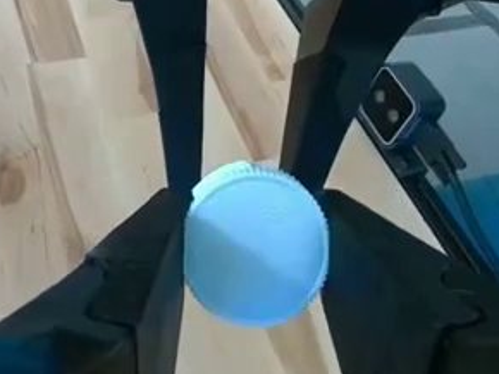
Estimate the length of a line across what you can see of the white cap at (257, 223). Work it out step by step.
True span ≈ 2.6 cm
Endpoints: (252, 326), (261, 168)
Span in the image = √((261 - 252)² + (326 - 168)²) = 158 px
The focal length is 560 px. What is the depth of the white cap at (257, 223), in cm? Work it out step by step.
Depth = focal length × true span / span in the image = 560 × 2.6 / 158 = 9.2 cm
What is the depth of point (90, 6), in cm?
45.4
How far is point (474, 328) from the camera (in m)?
0.059
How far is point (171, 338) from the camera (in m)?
0.082
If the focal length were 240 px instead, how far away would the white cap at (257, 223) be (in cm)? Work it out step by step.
Depth = focal length × true span / span in the image = 240 × 2.6 / 158 = 3.9 cm
